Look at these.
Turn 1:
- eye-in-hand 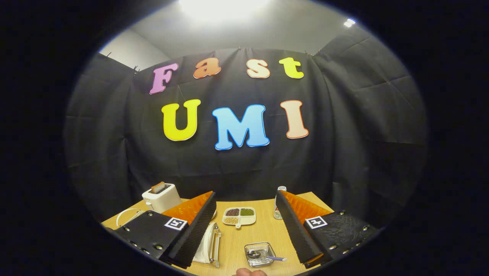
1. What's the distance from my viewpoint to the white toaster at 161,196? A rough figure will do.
approximately 17 inches
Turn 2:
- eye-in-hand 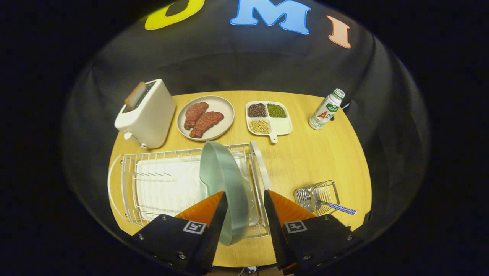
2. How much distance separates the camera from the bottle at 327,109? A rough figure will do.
approximately 13 inches
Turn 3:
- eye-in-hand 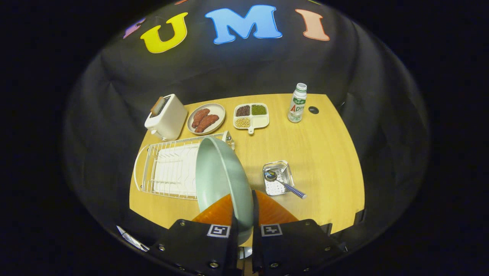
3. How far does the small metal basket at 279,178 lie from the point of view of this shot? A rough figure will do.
approximately 15 inches
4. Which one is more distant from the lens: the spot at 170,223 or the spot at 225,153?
the spot at 170,223
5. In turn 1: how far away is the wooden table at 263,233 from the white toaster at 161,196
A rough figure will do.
approximately 19 inches
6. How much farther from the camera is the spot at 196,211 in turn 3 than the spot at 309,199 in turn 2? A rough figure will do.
4 inches
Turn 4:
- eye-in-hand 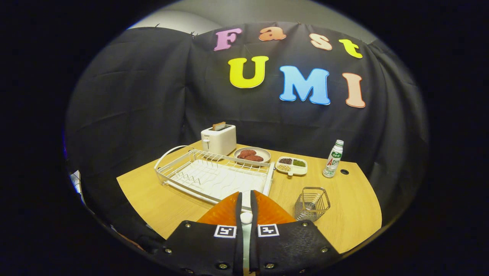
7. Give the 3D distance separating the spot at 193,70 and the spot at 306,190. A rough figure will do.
approximately 49 inches
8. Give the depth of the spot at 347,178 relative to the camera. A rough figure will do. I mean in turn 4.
approximately 18 inches
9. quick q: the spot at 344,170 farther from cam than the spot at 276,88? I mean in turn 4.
no
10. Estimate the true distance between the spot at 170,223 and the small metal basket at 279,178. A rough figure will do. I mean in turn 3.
approximately 19 inches
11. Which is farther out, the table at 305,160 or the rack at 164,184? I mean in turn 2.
the table
